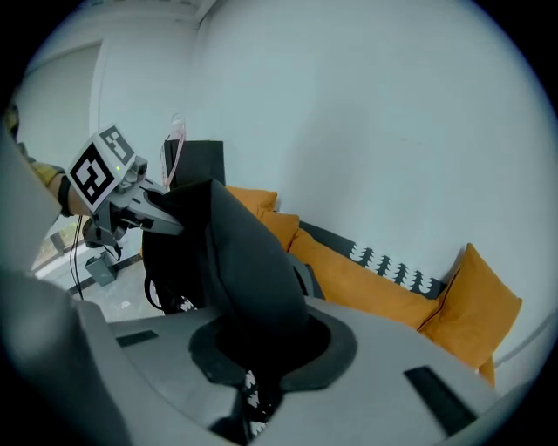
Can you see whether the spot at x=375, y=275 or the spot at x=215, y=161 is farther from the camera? The spot at x=215, y=161
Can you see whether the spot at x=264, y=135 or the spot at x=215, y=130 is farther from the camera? The spot at x=215, y=130
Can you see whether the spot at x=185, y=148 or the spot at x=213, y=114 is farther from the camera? The spot at x=213, y=114
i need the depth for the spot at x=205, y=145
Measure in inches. 27.8 in
